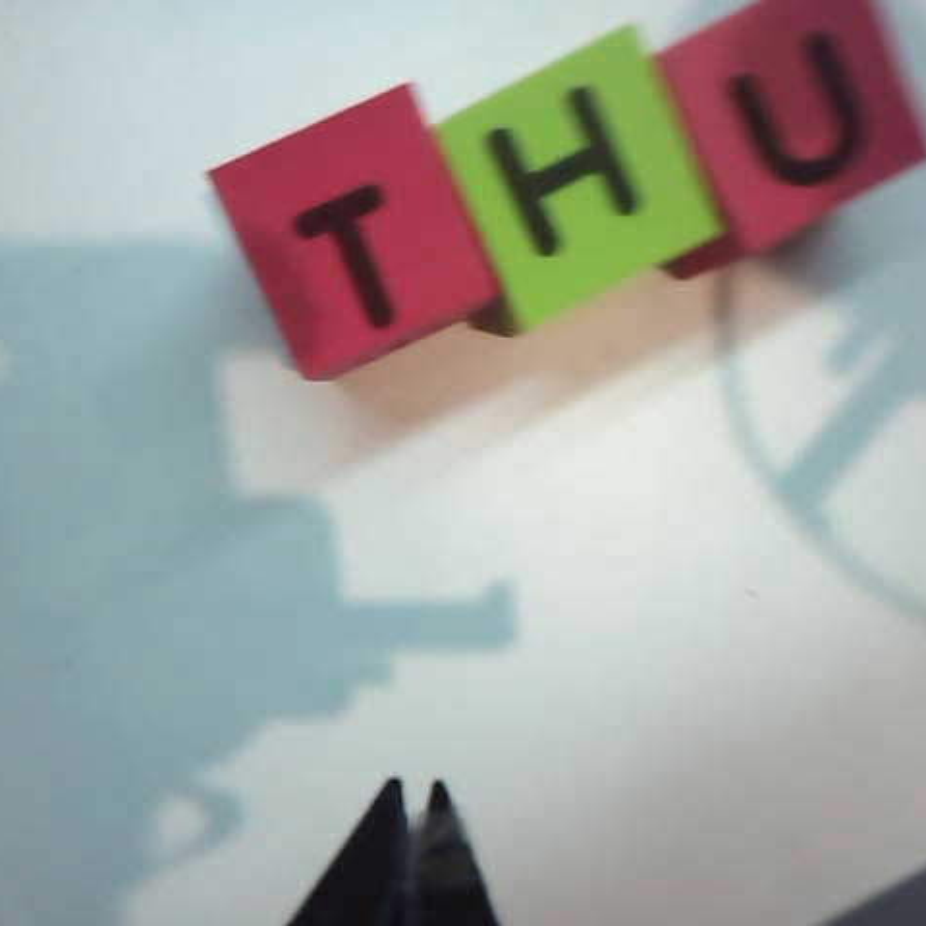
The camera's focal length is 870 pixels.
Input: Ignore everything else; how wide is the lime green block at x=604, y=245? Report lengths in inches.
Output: My estimate is 2.0 in.
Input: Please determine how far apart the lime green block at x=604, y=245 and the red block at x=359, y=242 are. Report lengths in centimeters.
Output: Somewhere around 5.6 cm.
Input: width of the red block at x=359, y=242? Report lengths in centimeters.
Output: Around 4.9 cm, I'd say.
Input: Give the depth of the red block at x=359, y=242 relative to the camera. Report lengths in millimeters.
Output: 199 mm.
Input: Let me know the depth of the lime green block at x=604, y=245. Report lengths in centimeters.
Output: About 20.2 cm from the camera.
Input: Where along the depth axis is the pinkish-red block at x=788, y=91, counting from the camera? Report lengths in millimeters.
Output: Roughly 199 mm from the viewpoint.
